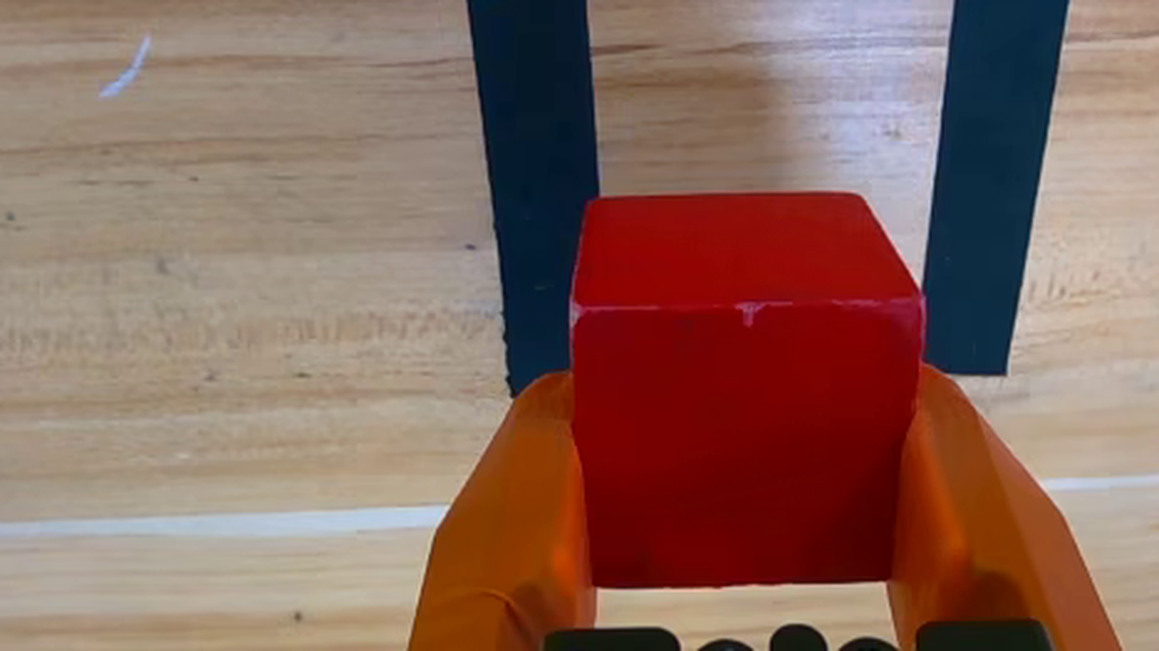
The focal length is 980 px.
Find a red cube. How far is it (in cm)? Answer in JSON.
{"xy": [741, 325], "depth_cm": 10.6}
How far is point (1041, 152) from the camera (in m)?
0.178
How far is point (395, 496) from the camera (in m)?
0.211
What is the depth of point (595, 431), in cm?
11.2
